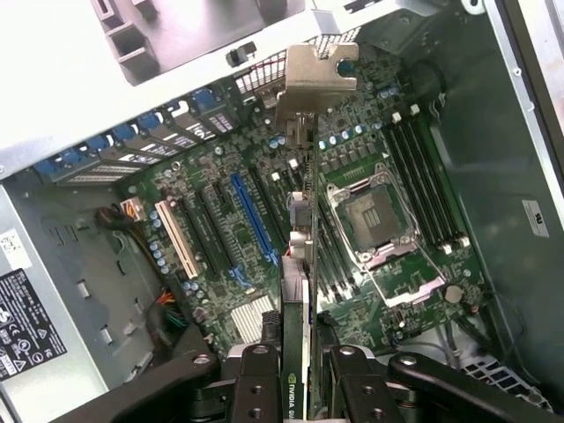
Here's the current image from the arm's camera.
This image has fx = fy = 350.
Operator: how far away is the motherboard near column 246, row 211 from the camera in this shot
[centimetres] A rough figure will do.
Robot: 36
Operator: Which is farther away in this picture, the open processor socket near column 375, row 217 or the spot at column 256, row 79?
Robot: open processor socket near column 375, row 217
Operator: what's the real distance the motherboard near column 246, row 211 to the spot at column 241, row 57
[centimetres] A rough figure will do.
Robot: 18
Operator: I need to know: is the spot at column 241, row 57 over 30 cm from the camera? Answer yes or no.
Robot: No
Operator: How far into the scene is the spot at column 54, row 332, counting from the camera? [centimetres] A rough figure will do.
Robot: 23
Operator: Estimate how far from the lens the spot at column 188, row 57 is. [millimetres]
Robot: 369
